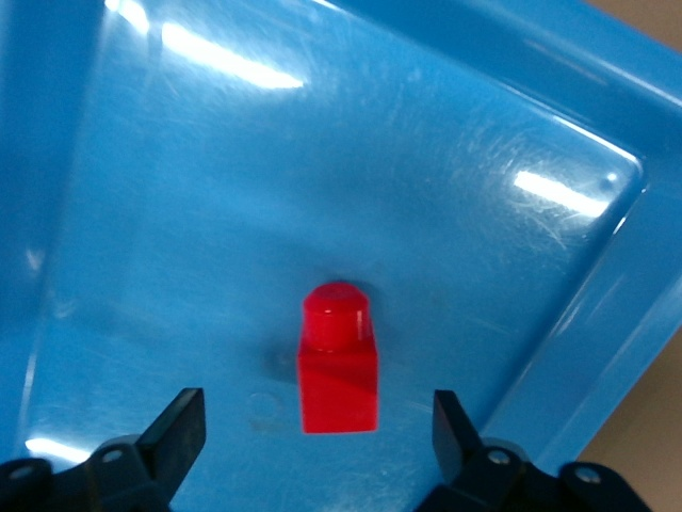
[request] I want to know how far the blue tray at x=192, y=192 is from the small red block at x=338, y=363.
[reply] 8.7 cm
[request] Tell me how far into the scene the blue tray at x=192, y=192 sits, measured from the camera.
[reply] 16.3 cm
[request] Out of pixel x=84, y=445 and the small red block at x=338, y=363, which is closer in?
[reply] The small red block at x=338, y=363
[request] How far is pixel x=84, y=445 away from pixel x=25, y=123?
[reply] 15.6 cm
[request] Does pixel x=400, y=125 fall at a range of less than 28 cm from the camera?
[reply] Yes
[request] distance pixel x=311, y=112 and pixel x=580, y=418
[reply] 16.8 cm
